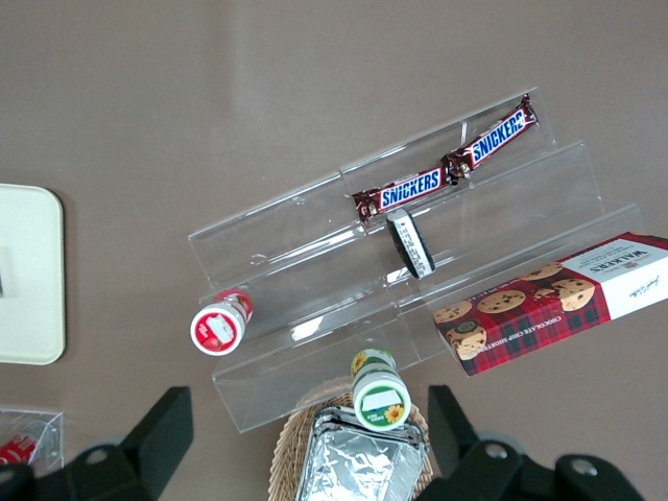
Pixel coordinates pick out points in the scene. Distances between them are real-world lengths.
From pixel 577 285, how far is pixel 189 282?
1.550 ft

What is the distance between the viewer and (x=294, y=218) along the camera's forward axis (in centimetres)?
56.9

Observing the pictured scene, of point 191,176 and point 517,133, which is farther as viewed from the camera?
point 191,176

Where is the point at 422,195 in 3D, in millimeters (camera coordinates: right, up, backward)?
(99, 63, -503)

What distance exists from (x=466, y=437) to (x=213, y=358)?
0.55m

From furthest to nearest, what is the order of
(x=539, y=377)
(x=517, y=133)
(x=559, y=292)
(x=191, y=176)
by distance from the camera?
1. (x=539, y=377)
2. (x=191, y=176)
3. (x=517, y=133)
4. (x=559, y=292)

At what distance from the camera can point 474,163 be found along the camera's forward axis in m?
0.50

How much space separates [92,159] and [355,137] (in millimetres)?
352

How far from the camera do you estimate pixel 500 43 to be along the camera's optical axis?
0.55 metres

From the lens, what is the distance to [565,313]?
367 millimetres

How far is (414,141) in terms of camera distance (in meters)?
0.56

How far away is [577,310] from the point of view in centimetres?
36.7

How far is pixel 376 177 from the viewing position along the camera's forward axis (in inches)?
22.29

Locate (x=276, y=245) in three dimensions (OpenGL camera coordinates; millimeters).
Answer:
(-89, 2, -574)

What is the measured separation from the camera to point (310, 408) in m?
0.56

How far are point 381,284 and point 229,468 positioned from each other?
0.36 metres

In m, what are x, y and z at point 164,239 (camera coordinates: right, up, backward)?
(-0.243, 0.011, -0.572)

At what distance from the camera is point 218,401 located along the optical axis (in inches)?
24.03

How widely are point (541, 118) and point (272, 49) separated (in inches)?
14.59

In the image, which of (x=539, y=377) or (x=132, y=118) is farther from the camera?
(x=539, y=377)

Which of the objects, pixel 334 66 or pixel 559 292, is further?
pixel 334 66

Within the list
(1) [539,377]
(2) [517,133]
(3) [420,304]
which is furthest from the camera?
(1) [539,377]

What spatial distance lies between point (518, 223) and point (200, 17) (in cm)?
50.4
